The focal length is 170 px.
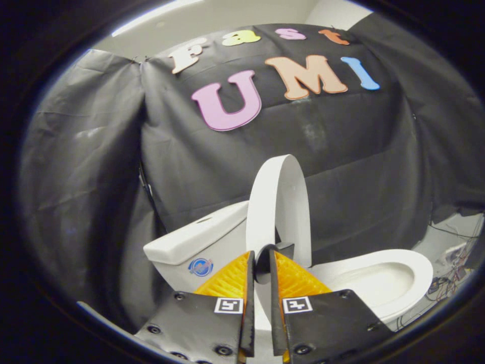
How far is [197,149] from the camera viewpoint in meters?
0.681

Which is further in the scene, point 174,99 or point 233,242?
point 174,99

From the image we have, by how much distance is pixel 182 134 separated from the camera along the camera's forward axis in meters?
0.689

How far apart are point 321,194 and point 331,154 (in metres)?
0.193

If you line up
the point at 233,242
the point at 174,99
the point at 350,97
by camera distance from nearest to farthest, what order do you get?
the point at 233,242 < the point at 350,97 < the point at 174,99

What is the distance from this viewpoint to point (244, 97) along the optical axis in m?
0.622

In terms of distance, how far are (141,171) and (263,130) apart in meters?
0.584

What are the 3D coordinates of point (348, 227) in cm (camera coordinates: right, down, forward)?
(45.9, 22.7, 59.3)

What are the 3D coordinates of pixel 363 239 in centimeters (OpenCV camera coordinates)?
(55.6, 30.6, 58.1)

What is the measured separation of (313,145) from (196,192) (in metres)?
0.524

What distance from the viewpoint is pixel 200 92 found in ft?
2.160

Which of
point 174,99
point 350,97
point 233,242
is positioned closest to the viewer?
point 233,242

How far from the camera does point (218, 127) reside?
659 mm

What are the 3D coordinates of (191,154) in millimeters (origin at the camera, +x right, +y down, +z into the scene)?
(-224, -134, 687)

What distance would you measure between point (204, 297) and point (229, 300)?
0.52 inches

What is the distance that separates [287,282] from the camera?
83 mm

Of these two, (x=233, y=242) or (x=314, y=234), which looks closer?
(x=233, y=242)

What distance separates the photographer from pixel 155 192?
67.9 centimetres

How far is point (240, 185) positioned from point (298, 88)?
526mm

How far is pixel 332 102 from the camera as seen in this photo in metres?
0.558

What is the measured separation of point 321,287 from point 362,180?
694mm

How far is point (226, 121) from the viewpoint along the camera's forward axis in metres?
0.651

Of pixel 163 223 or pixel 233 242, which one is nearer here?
pixel 233 242
